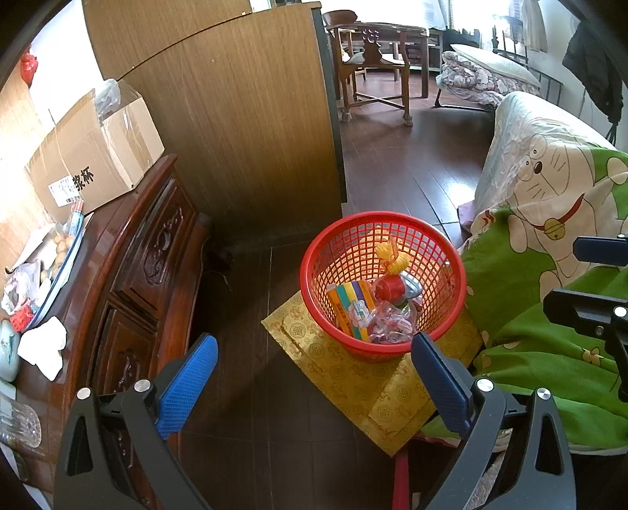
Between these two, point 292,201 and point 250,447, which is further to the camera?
point 292,201

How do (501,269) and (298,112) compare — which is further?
(298,112)

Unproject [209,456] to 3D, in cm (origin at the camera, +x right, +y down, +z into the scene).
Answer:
(-28.4, 51.2, 45.2)

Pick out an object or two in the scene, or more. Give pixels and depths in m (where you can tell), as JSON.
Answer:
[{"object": "dark wood floor", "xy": [412, 165], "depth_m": 1.007}, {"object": "carved dark wooden cabinet", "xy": [145, 275], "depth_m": 0.376}, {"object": "gold-patterned box", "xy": [353, 377], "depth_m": 0.381}, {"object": "wood-grain panel", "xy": [255, 130], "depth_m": 0.525}, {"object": "cardboard box", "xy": [94, 157]}, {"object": "red mesh basket", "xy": [383, 235]}]

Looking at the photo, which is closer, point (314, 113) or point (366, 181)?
point (314, 113)

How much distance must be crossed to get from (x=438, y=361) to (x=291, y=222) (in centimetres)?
74.1

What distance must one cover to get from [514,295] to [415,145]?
3.703 feet

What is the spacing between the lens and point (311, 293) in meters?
0.291

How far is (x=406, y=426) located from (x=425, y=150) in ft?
4.087

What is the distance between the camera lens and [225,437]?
1.596 ft

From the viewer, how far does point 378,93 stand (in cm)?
177.7

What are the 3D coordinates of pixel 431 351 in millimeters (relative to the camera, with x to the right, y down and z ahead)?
(50, 36, 89)

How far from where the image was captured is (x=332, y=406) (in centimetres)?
50.9

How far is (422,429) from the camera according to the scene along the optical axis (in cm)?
29.9

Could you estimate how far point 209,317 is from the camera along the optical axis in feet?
2.289

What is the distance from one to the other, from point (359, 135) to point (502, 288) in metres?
1.247

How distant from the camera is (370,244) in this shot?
386 mm

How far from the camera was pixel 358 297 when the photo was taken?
1.179 feet
